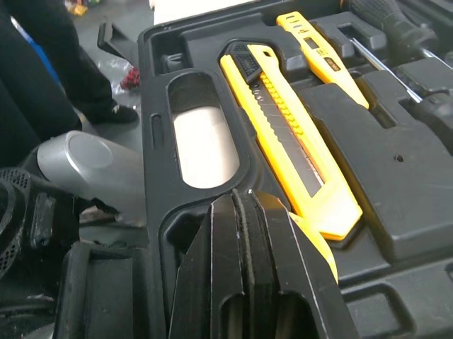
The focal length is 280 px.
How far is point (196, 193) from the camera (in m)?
0.110
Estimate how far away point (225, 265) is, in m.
0.060
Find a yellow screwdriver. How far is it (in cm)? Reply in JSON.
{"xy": [326, 65], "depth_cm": 15.4}
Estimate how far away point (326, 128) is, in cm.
12.4
